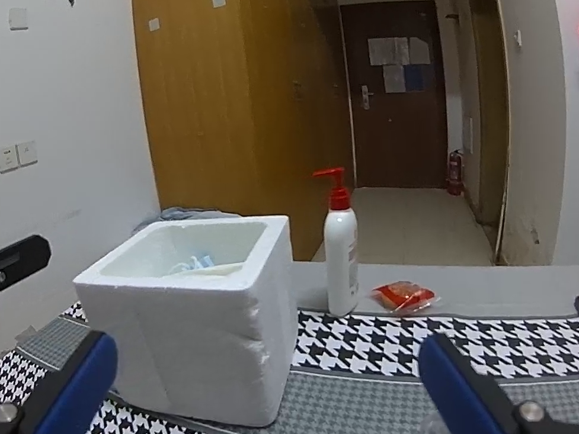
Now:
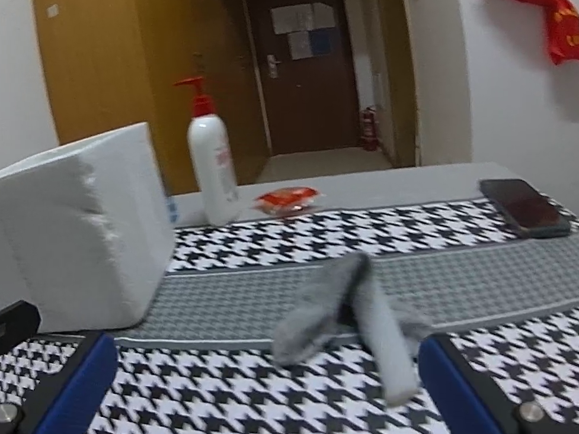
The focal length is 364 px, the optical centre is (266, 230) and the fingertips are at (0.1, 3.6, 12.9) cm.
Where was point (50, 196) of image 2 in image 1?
[208, 319]
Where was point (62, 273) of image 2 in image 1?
[205, 379]
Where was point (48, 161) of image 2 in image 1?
[211, 287]
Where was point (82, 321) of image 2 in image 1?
[213, 415]
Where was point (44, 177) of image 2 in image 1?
[204, 301]
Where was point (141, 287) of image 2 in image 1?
[277, 391]
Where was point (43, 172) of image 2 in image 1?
[204, 297]
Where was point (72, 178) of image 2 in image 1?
[237, 310]
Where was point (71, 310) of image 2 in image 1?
[204, 406]
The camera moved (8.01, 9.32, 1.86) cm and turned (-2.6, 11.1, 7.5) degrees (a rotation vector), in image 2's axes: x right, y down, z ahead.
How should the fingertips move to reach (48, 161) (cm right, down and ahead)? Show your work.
In image 1: (211, 287)
Lens distortion: too large to triangulate
Depth ≈ 24.0 cm
Right of the camera ≈ -16.7 cm
Down from the camera ≈ -5.3 cm
Offset = (right, down, depth) - fingertips = (-16.7, -5.3, 24.0) - (0.1, 3.6, 12.9) = (-16.8, -8.9, 11.1) cm
Would closing now pinch that exact spot? no
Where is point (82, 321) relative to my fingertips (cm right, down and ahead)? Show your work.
In image 1: (213, 415)
Lens distortion: too large to triangulate
Depth ≈ 30.0 cm
Right of the camera ≈ -17.1 cm
Down from the camera ≈ 8.5 cm
Offset = (right, down, depth) - fingertips = (-17.1, 8.5, 30.0) - (0.1, 3.6, 12.9) = (-17.2, 4.9, 17.1) cm
Would closing now pinch that exact spot? no
